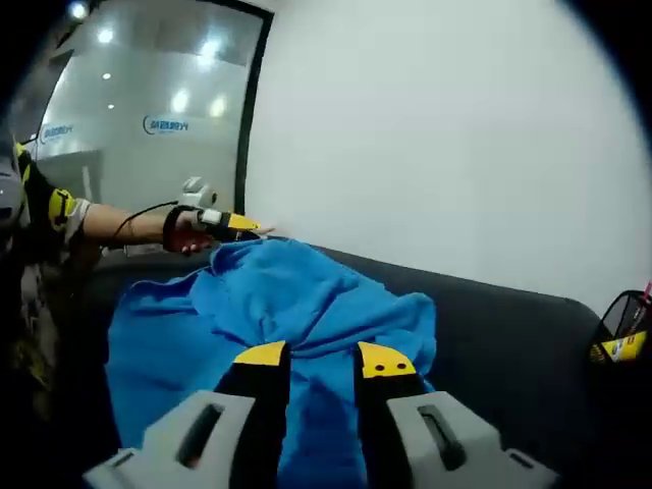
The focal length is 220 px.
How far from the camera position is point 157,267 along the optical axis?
385 mm

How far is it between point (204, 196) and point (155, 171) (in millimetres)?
690

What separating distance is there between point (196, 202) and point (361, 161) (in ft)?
1.481

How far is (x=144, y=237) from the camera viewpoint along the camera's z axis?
1.084 feet

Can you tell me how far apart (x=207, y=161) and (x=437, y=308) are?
1.105 meters

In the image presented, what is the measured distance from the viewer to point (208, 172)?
36.50 inches

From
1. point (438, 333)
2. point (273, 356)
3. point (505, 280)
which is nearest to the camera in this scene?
point (273, 356)

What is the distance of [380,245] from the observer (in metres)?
0.582

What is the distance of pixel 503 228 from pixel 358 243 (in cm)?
41.0

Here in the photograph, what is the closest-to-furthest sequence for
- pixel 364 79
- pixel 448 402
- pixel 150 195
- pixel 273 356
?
pixel 448 402, pixel 273 356, pixel 364 79, pixel 150 195

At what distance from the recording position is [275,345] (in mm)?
100

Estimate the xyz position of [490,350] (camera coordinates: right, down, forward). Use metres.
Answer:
(0.186, 0.120, 0.165)

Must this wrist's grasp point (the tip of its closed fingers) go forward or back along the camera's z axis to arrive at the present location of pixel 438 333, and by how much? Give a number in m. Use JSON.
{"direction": "forward", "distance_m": 0.089}

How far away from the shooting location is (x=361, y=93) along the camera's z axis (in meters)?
0.544

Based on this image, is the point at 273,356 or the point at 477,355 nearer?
the point at 273,356

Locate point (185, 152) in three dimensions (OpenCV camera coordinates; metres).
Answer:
(-0.666, -0.441, 0.811)

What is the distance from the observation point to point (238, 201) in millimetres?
1067

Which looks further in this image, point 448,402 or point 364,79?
point 364,79

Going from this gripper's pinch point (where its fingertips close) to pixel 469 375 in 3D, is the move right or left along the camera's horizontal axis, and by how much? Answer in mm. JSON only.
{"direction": "right", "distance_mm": 123}

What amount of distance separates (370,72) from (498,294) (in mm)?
695

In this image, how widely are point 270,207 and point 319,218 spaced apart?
11.69 inches

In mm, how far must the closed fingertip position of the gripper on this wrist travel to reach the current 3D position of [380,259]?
481

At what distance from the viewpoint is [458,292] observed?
1.111 ft

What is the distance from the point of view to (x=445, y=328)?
0.740 ft

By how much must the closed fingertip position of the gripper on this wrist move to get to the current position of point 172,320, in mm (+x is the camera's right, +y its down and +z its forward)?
(-198, 39, 77)

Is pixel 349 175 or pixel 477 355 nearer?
pixel 477 355

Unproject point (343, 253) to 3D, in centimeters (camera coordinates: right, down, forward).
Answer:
(5.9, 2.8, 65.7)
